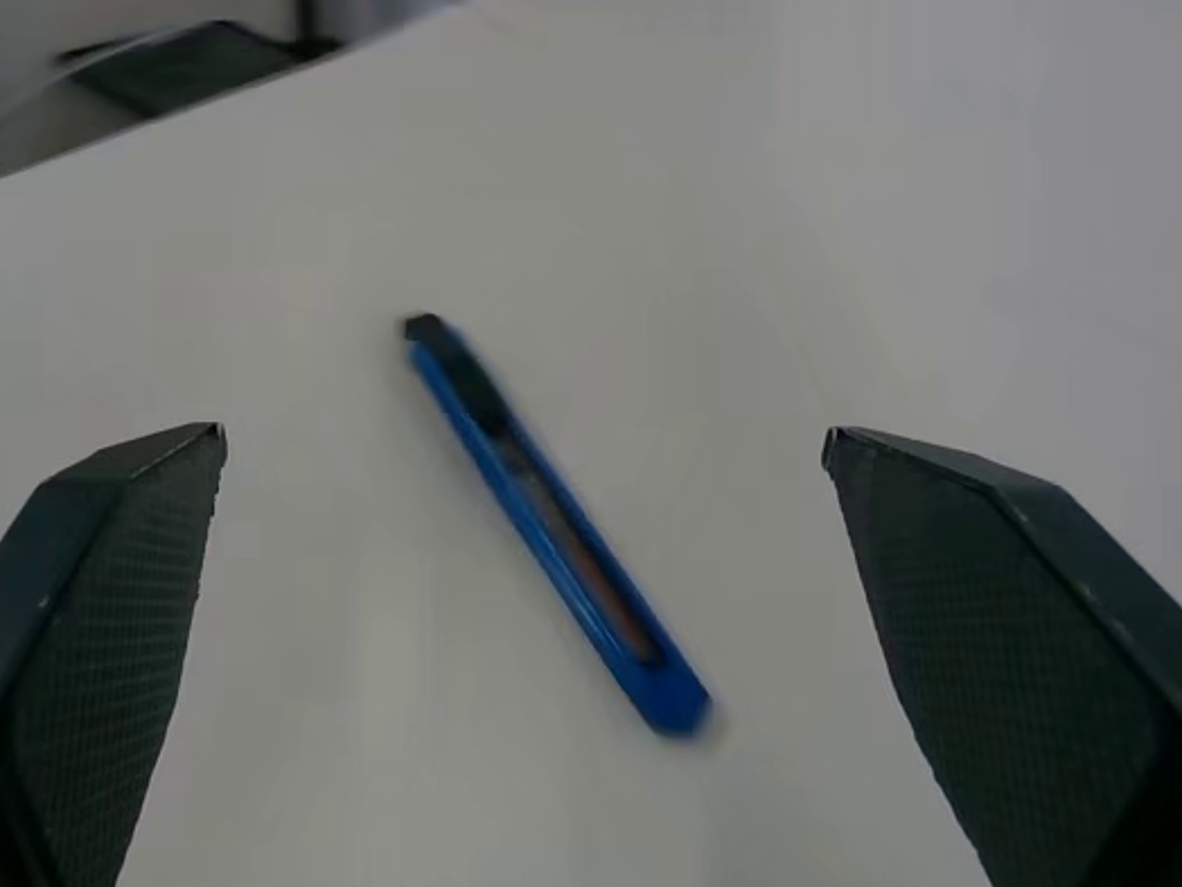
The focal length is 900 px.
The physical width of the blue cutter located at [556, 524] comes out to 1.4 cm.
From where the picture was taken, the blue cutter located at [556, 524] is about 19.7 cm away.
